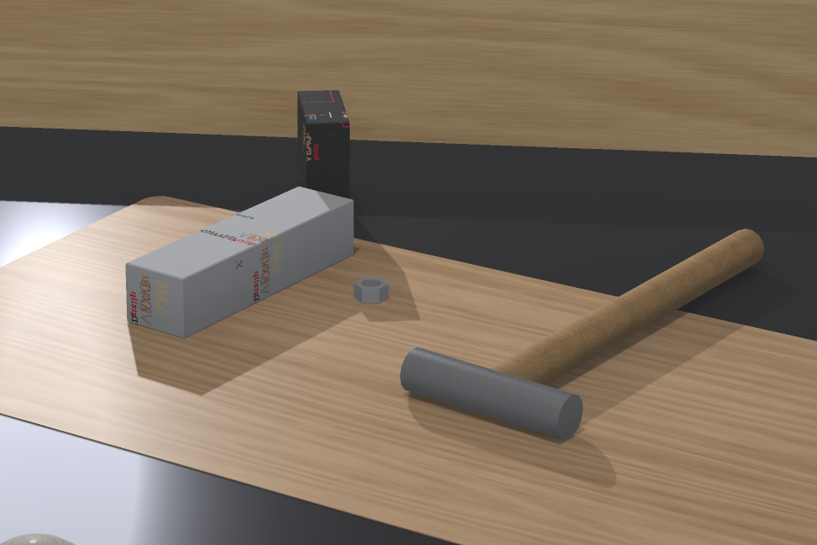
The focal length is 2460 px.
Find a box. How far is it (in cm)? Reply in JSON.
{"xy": [238, 261], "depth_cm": 155.8}
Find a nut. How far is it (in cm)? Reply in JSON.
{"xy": [371, 290], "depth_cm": 158.3}
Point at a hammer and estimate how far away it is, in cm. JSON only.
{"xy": [573, 346], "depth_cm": 147.3}
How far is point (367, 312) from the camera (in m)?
1.57
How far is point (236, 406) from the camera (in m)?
1.44
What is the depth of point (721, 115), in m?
1.91
